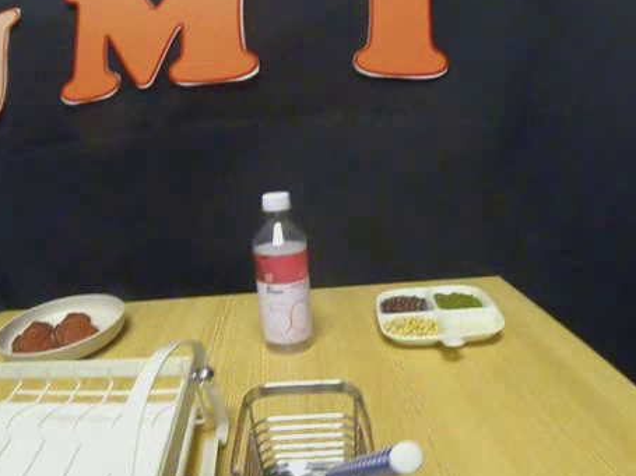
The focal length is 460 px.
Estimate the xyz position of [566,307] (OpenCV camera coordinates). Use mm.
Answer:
(474, 136, 773)

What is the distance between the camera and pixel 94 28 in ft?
2.128

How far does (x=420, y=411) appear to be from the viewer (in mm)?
366

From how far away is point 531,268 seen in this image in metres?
0.774

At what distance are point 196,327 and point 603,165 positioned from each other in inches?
28.66

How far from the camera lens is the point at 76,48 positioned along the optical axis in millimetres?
656

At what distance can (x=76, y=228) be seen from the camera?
73.6cm

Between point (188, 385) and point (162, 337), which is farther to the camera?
point (162, 337)

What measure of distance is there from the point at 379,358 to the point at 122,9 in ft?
2.473

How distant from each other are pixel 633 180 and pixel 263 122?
612mm

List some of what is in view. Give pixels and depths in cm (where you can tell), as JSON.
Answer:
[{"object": "light wooden tabletop", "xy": [551, 448], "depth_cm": 29.2}, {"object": "spoon", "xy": [365, 464]}]

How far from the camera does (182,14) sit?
65.2 cm

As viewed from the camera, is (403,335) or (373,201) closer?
(403,335)

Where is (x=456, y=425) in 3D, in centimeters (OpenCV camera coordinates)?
(11.6, 17.6, 34.0)

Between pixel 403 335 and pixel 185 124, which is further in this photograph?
pixel 185 124

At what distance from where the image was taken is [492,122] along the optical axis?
0.706 metres

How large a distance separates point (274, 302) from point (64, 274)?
0.508 meters

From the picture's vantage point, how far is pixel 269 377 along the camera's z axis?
1.449 feet
